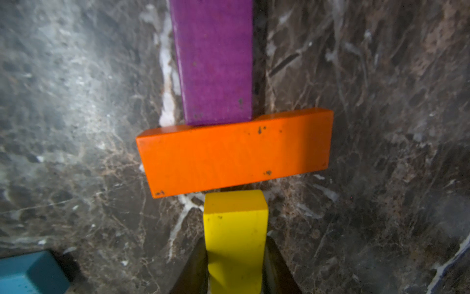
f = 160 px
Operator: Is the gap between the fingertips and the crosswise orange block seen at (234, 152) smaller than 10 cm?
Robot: yes
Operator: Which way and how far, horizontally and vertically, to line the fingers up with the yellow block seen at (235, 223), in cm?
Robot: right: 0.1 cm; up: 2.6 cm
